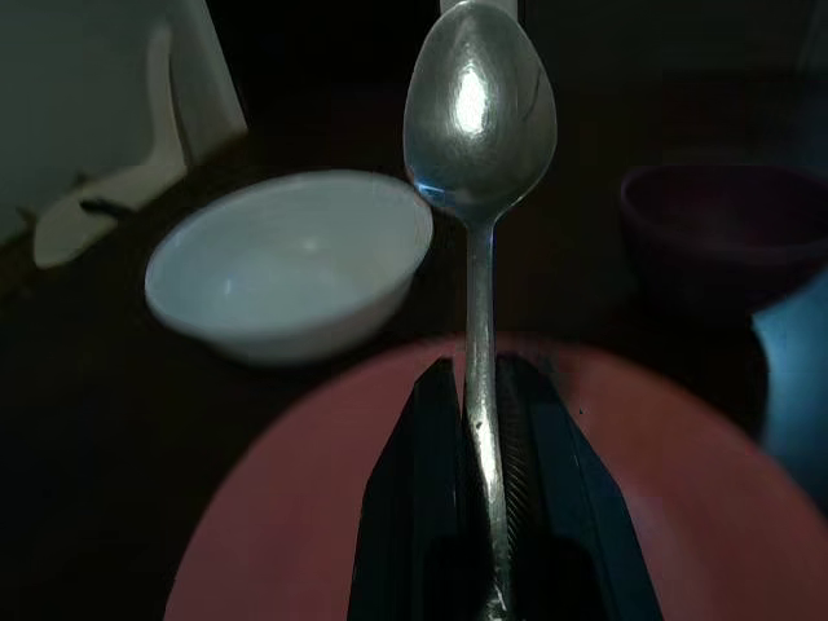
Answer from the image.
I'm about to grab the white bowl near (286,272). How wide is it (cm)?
14.0 cm.
